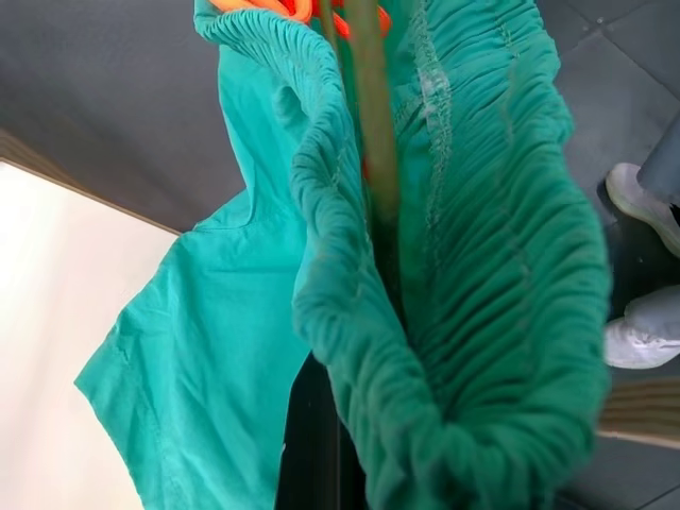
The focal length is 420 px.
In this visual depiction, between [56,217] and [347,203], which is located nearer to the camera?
[347,203]

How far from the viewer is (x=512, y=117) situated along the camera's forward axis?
0.089 metres

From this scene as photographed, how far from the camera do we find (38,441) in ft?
0.845

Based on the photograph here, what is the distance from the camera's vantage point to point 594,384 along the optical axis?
0.241 feet

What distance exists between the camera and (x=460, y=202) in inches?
3.47

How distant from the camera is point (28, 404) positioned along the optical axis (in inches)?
10.55

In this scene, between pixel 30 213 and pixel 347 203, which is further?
pixel 30 213

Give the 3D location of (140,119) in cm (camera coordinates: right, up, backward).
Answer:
(-40.3, 27.6, -86.3)

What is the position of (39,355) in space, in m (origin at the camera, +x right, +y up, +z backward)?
(-0.199, -0.069, -0.280)

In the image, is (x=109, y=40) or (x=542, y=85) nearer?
(x=542, y=85)

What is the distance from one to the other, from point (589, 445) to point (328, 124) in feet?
0.231

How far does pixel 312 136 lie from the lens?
7.6 cm

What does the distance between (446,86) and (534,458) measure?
8.6 cm

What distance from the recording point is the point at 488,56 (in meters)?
0.101

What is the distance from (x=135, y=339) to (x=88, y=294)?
0.100m

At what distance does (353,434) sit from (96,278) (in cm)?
28.6

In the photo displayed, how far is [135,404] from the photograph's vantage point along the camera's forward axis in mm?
204

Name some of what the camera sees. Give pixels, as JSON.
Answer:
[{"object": "olive wire", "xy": [371, 128]}, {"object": "gathered waistband", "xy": [499, 265]}]
